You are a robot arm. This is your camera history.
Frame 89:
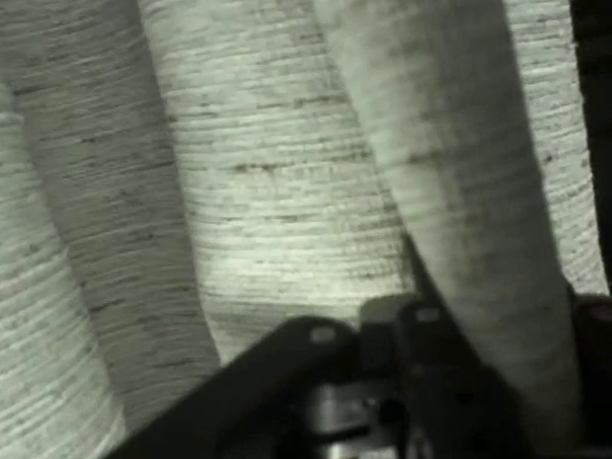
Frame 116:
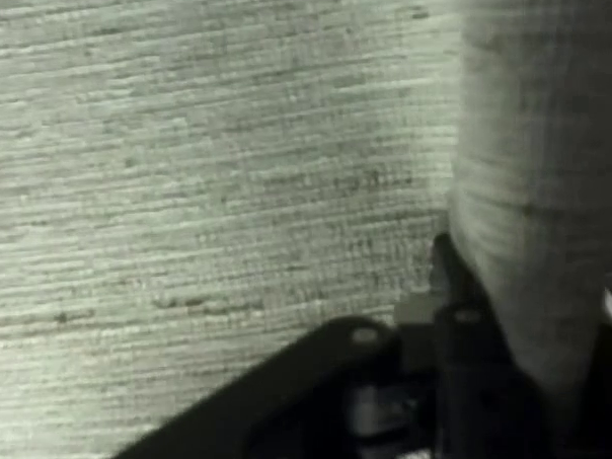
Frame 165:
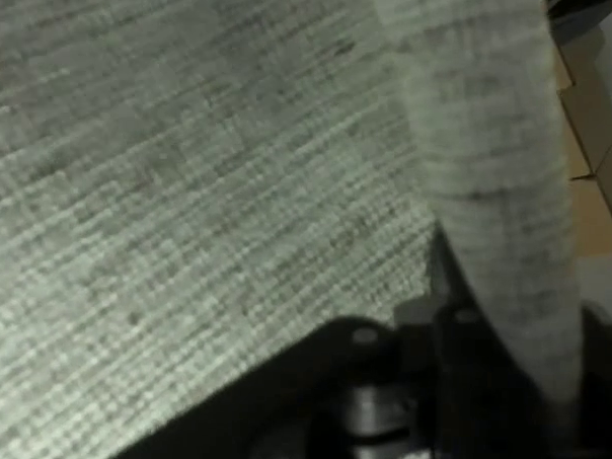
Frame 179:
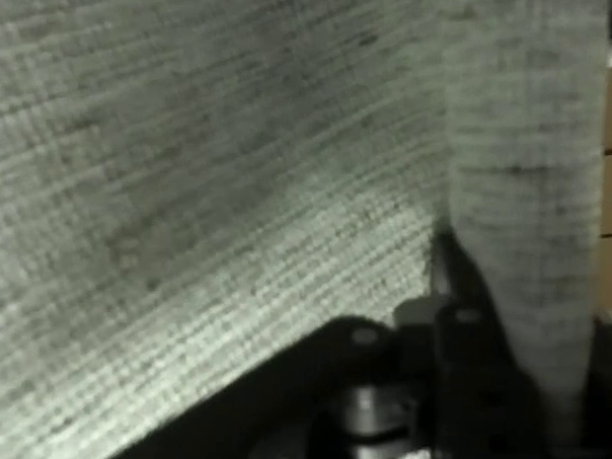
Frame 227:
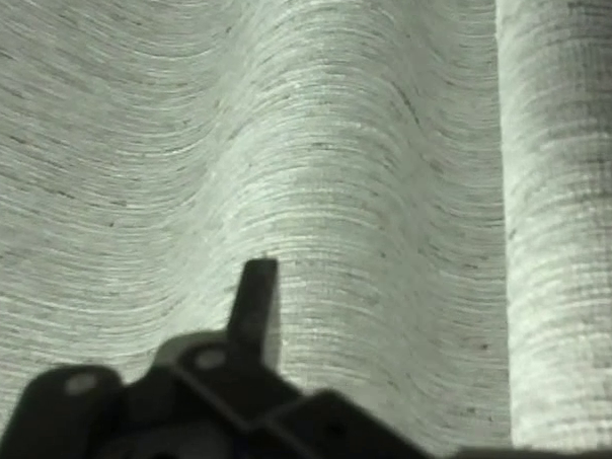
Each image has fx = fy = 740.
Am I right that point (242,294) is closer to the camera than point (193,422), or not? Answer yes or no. No.
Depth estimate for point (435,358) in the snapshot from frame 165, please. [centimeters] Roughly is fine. I'd estimate 12cm.
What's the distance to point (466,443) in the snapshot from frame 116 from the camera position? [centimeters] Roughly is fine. Roughly 9cm.
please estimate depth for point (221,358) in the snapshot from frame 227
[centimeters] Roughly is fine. Approximately 12cm.
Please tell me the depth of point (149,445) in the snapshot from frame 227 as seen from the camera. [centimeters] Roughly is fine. Estimated at 11cm.
